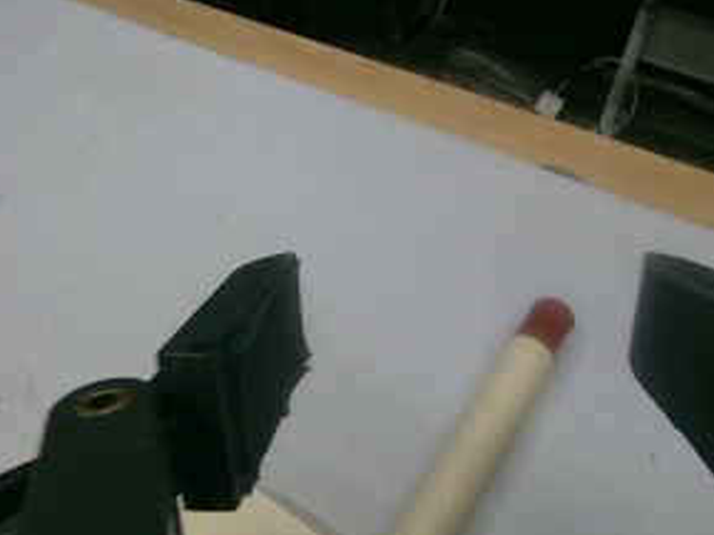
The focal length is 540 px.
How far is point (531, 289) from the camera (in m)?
0.289
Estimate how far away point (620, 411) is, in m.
0.242
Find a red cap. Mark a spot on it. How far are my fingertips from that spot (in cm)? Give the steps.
Where the fingertips would meet: pixel (467, 305), depth ≈ 11.2 cm
Red cap: pixel (548, 324), depth ≈ 24.3 cm
Forward = object depth - fingertip depth = 24.3 - 11.2 = 13.1 cm
Right of the fingertips ≈ 4.7 cm
Down from the fingertips ≈ 1.7 cm
Distance = √(forward² + right² + down²) = √(13.1² + 4.7² + 1.7²) = 14.0 cm
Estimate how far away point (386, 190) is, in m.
0.338
